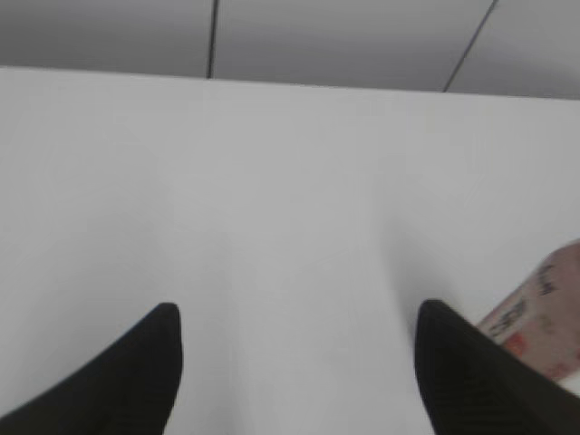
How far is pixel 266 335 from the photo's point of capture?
338 millimetres

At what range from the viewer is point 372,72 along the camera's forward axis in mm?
655

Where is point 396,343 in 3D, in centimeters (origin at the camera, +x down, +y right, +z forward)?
(11.1, 8.4, 35.2)

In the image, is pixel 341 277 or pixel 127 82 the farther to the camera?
pixel 127 82

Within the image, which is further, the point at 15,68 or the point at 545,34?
the point at 545,34

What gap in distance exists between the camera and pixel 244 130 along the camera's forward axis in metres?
0.488

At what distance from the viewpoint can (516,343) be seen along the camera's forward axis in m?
0.256

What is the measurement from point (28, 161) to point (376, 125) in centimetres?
36.7

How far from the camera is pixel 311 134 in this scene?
50.2 cm

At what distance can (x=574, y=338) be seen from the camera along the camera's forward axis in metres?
0.227

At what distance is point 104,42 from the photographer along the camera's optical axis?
0.551m

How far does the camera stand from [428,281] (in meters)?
0.396

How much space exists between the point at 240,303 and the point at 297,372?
6.9 centimetres

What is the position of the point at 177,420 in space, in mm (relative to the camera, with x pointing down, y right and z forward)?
(141, -73, 290)

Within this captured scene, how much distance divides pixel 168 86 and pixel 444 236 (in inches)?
13.59

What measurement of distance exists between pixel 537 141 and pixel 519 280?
9.19 inches

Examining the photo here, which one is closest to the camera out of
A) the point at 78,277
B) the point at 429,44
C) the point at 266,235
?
the point at 78,277

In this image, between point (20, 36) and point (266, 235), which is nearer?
point (266, 235)

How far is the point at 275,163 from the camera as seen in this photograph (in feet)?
1.517

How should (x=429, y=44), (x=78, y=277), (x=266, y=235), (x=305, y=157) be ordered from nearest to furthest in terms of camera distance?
1. (x=78, y=277)
2. (x=266, y=235)
3. (x=305, y=157)
4. (x=429, y=44)

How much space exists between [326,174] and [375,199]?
0.057m

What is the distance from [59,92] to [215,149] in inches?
7.08

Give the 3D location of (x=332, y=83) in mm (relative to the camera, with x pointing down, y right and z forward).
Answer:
(-175, 62, 659)
